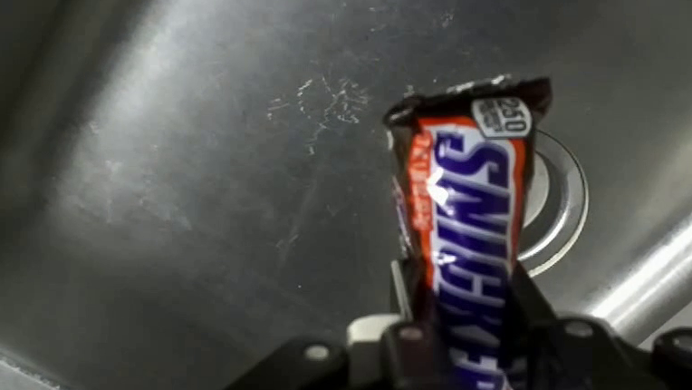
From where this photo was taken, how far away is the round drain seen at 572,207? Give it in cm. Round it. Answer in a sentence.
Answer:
The camera sees the round drain seen at 572,207 at a depth of 43 cm.
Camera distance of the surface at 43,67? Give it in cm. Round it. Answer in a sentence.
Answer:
The surface at 43,67 is at a depth of 37 cm.
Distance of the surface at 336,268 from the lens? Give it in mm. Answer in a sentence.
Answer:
From where the picture was taken, the surface at 336,268 is about 453 mm away.
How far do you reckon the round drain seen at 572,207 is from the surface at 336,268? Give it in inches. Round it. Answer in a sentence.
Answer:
The vector from the round drain seen at 572,207 to the surface at 336,268 has a length of 6 in.
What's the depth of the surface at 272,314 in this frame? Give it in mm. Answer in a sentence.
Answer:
The surface at 272,314 is at a depth of 463 mm.
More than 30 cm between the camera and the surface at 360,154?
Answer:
yes
